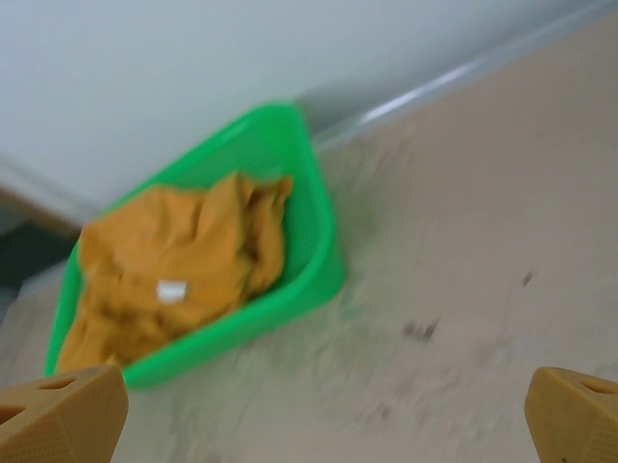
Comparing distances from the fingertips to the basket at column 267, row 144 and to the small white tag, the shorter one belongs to the small white tag.
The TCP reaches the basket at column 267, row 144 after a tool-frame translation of 7.4 cm to the left, 4.4 cm down and 42.9 cm forward.
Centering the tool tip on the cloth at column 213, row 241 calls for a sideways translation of 12.3 cm to the left.
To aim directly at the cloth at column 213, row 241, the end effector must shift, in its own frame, down.
